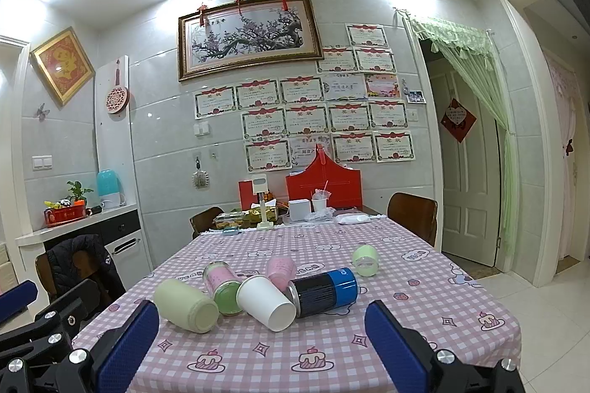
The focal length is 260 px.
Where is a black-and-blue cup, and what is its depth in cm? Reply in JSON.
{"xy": [323, 292], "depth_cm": 40.2}
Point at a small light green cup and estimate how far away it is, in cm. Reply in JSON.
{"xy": [365, 260], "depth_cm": 52.4}
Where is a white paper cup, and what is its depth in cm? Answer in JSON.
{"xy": [266, 303], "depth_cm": 39.0}
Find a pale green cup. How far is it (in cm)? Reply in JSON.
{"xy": [185, 305], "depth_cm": 38.7}
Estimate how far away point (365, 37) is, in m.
1.293
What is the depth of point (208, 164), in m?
1.631
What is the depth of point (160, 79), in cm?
152.8
